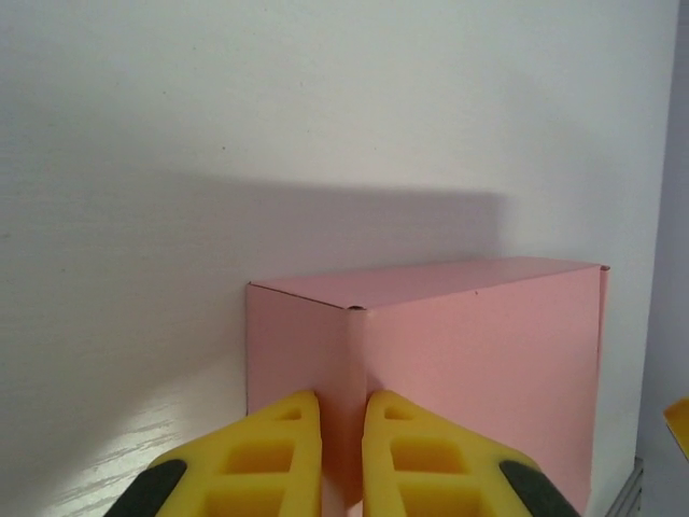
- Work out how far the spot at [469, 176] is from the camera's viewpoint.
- 199mm
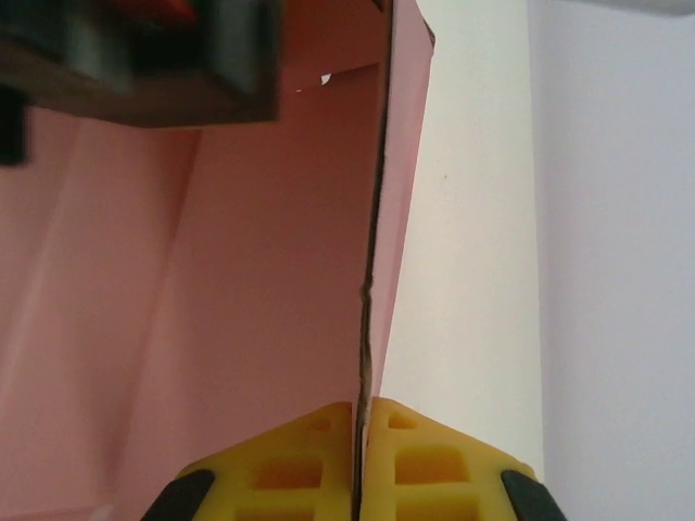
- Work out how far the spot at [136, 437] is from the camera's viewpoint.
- 149mm
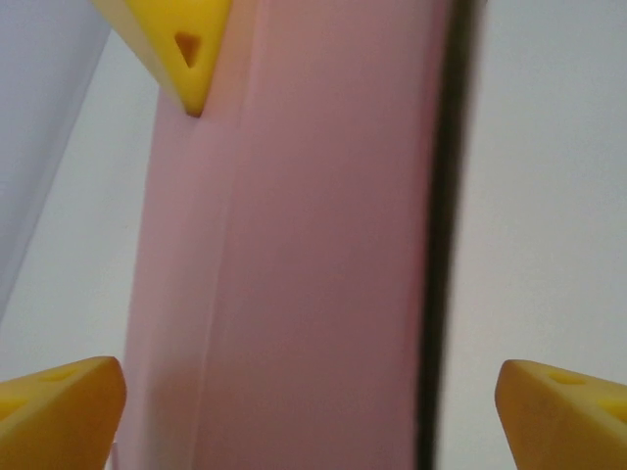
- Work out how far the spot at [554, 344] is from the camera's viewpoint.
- 197mm
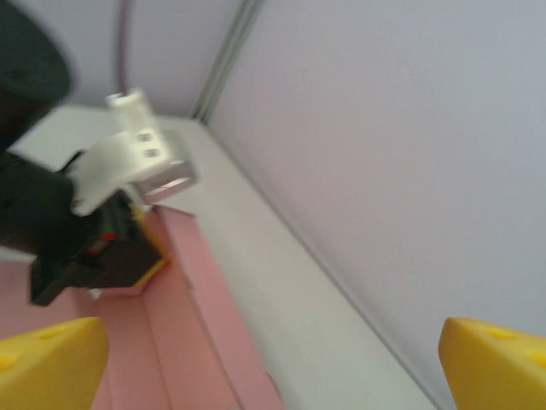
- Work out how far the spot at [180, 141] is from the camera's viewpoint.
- 231mm
